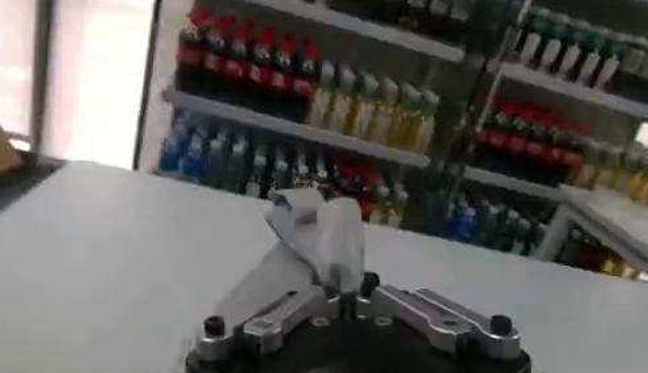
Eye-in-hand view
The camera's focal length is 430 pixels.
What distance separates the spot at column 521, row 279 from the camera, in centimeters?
65 cm
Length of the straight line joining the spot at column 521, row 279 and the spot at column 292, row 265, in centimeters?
36 cm
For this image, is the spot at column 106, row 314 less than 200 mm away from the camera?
no
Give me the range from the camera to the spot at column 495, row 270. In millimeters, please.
655 mm
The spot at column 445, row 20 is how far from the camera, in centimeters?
136 cm
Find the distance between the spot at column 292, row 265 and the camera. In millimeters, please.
509 mm
